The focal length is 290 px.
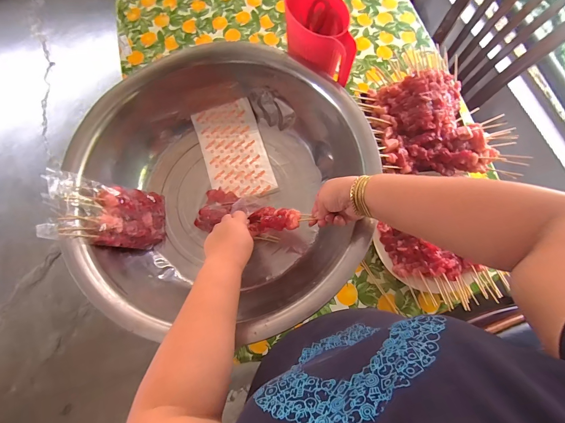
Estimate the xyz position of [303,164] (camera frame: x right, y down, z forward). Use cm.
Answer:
(5.0, -11.5, 70.1)

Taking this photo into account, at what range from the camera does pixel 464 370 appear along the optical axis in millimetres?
191

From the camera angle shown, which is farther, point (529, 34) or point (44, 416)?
point (44, 416)

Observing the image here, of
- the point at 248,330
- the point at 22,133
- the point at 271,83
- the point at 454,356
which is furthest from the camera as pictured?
the point at 22,133

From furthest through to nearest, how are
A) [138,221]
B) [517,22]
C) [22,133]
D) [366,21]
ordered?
[22,133]
[517,22]
[366,21]
[138,221]

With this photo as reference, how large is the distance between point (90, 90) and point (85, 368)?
1414 mm

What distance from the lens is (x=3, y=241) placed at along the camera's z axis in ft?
4.699

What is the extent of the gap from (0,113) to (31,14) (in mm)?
645

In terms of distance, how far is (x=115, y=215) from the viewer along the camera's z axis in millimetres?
568

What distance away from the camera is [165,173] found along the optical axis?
0.699 m

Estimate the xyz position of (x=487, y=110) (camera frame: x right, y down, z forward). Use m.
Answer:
(0.759, -0.376, 1.058)

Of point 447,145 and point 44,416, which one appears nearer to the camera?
point 447,145

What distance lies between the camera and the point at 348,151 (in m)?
0.596

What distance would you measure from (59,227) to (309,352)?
486 millimetres

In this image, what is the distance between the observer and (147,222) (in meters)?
0.635

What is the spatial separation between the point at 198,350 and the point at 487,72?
124.6 cm

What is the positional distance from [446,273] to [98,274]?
2.136 ft

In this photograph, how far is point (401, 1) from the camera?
33.51 inches

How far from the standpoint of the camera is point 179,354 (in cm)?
34.0

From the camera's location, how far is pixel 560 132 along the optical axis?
94.1cm

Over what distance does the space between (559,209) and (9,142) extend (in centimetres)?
214.9

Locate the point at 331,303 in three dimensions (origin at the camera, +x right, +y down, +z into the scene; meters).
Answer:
(0.106, 0.198, 0.616)

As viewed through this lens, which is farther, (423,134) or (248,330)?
(423,134)
